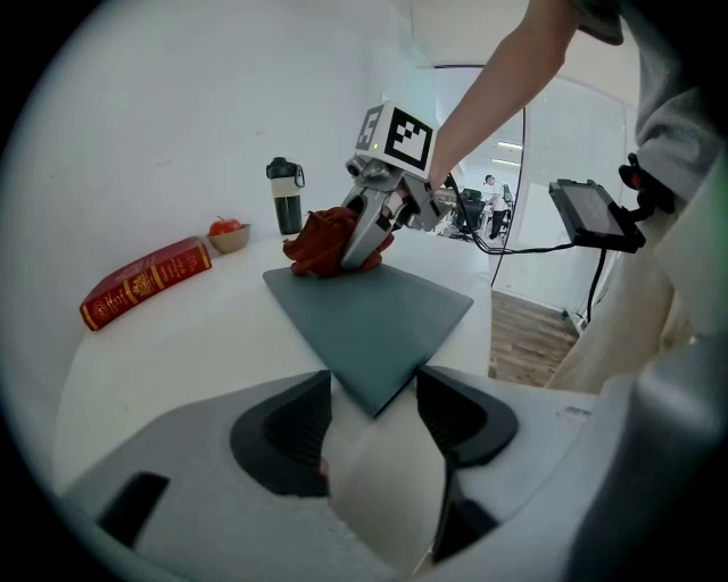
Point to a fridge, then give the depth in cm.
no fridge in view
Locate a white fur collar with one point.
not in this picture
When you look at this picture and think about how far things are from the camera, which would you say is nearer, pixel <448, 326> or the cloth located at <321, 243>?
pixel <448, 326>
